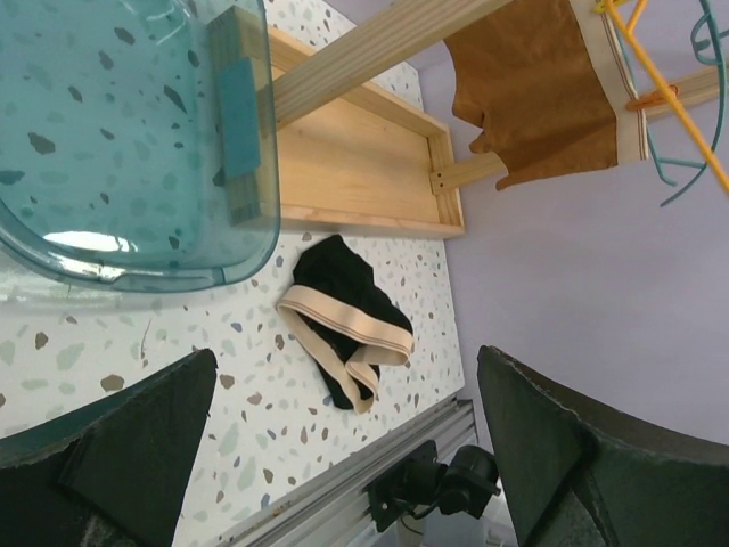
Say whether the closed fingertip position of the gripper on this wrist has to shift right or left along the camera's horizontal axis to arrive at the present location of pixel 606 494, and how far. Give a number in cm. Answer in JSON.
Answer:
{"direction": "right", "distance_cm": 4.6}

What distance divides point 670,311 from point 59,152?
34.45 inches

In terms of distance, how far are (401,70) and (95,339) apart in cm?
79.9

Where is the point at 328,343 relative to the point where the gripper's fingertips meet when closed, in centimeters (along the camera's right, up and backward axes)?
(-4.7, -6.1, -42.4)

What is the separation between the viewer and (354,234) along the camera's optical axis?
686 millimetres

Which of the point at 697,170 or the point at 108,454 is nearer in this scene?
the point at 108,454

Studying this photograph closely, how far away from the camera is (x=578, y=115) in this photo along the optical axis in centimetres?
63.8

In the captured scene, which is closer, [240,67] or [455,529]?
[240,67]

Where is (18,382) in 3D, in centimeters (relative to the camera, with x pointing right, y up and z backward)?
(-25.6, -7.6, -31.8)

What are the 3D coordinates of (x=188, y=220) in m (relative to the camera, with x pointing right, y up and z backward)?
(-0.188, 0.058, -0.454)

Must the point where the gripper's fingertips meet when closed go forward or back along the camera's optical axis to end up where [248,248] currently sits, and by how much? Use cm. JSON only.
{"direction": "forward", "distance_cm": 27.7}

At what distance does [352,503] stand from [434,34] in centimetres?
56.0

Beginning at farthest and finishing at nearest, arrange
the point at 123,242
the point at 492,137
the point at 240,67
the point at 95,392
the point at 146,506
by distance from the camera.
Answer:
the point at 492,137 → the point at 240,67 → the point at 123,242 → the point at 95,392 → the point at 146,506

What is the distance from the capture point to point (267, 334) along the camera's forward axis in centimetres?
51.8

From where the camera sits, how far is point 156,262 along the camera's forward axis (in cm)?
41.9

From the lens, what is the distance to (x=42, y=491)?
0.221ft

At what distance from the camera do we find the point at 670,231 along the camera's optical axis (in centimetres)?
74.8

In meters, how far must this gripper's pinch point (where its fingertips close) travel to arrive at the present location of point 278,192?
0.333

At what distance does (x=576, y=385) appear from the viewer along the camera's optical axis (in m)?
0.836

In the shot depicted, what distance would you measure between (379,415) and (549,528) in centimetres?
60.8

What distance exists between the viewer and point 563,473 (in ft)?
0.279

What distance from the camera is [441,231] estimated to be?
2.808 feet

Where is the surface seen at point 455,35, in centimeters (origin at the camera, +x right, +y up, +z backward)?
(12.3, 35.7, -65.3)

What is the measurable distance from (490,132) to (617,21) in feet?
0.684

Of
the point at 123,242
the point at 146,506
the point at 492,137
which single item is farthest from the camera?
the point at 492,137

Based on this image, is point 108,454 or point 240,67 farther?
point 240,67

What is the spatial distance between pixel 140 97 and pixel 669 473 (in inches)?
19.66
